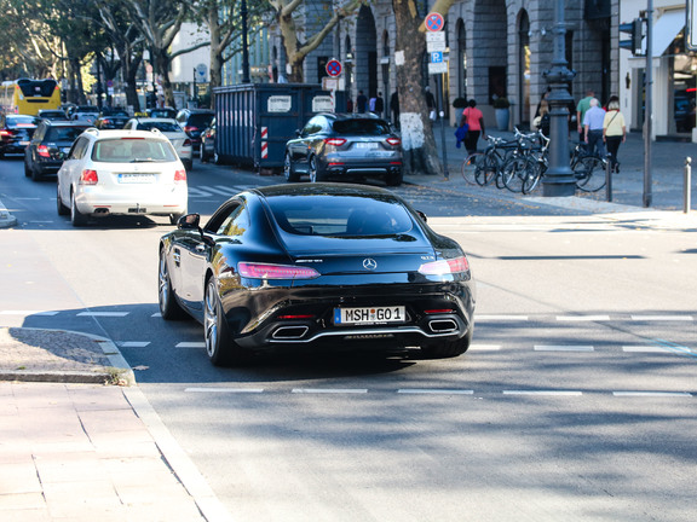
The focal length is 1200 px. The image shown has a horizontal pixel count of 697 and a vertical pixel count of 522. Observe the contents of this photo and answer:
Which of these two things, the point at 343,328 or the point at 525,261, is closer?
the point at 343,328

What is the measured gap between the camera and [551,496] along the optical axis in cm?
551

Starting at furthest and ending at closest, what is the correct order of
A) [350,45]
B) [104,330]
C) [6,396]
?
1. [350,45]
2. [104,330]
3. [6,396]

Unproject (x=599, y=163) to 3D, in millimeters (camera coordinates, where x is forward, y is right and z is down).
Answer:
(24500, 5118, -1986)

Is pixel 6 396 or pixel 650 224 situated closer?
pixel 6 396

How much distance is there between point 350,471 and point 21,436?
1.88 meters

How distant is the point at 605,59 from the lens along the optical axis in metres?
46.0

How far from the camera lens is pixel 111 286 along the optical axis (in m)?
13.1

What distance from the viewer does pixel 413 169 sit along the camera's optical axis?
30302mm

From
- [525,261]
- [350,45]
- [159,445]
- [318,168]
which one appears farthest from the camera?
[350,45]

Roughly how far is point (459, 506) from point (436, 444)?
1.13 metres

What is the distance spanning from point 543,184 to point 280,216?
16.0 m

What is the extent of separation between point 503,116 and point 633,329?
40.7 m

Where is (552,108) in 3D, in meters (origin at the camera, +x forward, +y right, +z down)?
(24.06, 4.08, -3.06)

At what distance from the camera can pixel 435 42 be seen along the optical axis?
2844cm

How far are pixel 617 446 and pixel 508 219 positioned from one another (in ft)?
46.3

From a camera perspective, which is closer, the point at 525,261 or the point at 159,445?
the point at 159,445

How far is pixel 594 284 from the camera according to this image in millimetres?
12649

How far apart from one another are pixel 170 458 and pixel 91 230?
45.8ft

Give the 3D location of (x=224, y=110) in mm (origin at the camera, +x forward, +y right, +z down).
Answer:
(36676, -3788, -4601)

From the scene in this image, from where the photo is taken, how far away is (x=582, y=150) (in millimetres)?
25312

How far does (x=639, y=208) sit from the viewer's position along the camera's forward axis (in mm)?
20828

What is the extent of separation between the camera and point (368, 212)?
8790mm
